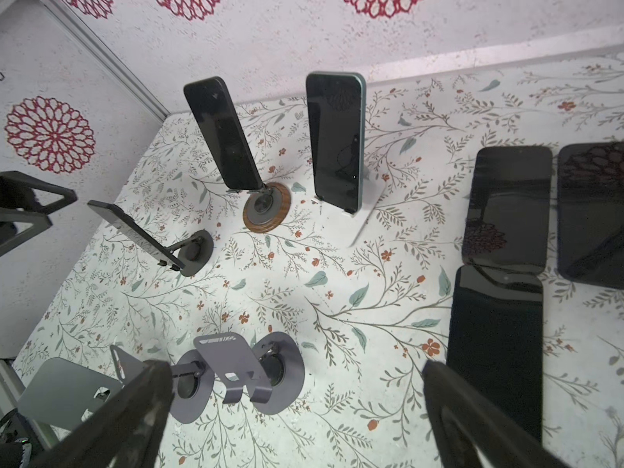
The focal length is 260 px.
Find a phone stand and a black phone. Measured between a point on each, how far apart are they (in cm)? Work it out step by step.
Phone stand: pixel (268, 203), depth ~ 44.3 cm
Black phone: pixel (604, 220), depth ~ 24.9 cm
Gap across the image ~ 34.4 cm
Depth gap = 44.3 - 24.9 = 19.4 cm
Straight-line distance = sqrt(gap across the image**2 + depth gap**2) = sqrt(34.4**2 + 19.4**2) = 39.5 cm
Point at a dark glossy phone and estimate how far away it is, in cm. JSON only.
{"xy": [495, 346], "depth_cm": 24.3}
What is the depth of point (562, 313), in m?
0.238
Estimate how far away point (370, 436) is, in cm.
26.1
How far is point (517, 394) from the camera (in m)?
0.223
